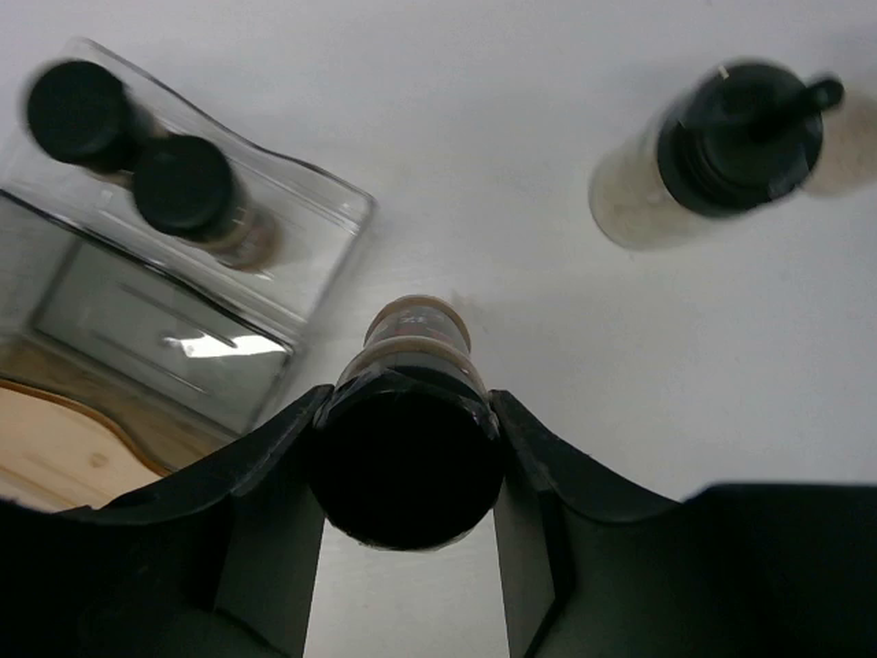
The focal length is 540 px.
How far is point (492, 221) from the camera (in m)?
0.324
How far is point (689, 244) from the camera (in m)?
0.330
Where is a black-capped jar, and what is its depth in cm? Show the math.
Location: (189, 195)
Endpoints: (187, 241), (228, 162)
Size in the image = √((228 - 187)² + (241 - 162)²) = 89 px
Physical size ≈ 3.6 cm
Distance from the camera = focal length × physical size / size in the image = 540 × 3.6 / 89 = 21.8 cm
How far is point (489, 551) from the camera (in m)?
0.324
